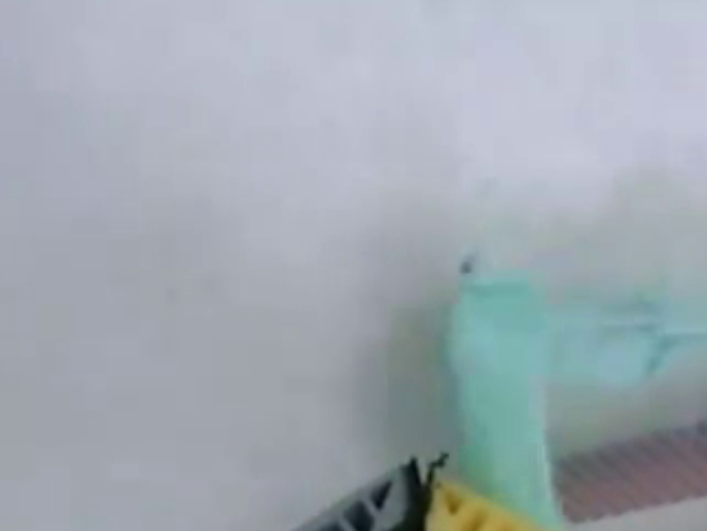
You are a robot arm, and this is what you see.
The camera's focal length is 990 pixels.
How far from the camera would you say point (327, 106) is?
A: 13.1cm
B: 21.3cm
A
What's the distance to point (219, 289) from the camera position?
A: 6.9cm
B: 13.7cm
B
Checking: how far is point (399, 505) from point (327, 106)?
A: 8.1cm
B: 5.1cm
B
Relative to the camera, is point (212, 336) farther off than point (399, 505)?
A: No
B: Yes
B
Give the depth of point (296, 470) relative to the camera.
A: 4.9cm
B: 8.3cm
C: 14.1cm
C
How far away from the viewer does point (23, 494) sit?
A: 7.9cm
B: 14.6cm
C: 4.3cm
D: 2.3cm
B
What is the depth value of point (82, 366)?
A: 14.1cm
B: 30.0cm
A
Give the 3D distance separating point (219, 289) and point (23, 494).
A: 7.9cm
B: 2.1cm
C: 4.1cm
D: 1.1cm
C
